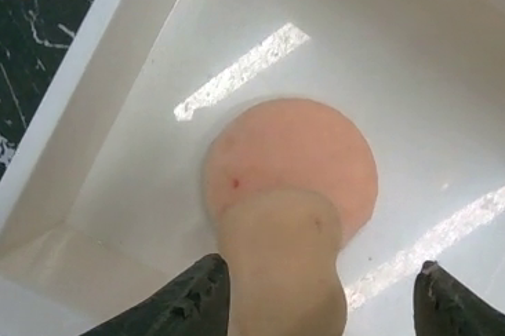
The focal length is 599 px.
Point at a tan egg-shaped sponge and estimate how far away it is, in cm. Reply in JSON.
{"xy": [286, 292], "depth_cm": 16.6}
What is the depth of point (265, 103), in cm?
20.2
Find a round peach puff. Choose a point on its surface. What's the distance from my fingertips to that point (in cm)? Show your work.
Where the fingertips would meet: pixel (319, 265), depth ≈ 14.9 cm
Round peach puff: pixel (295, 150), depth ≈ 20.1 cm
Ahead = object depth - fingertip depth = 20.1 - 14.9 = 5.2 cm
Right of the fingertips ≈ -0.9 cm
Down from the fingertips ≈ -3.2 cm
Distance = √(ahead² + right² + down²) = √(5.2² + (-0.9)² + (-3.2)²) = 6.2 cm
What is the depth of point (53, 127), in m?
0.14
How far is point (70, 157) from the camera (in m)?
0.17
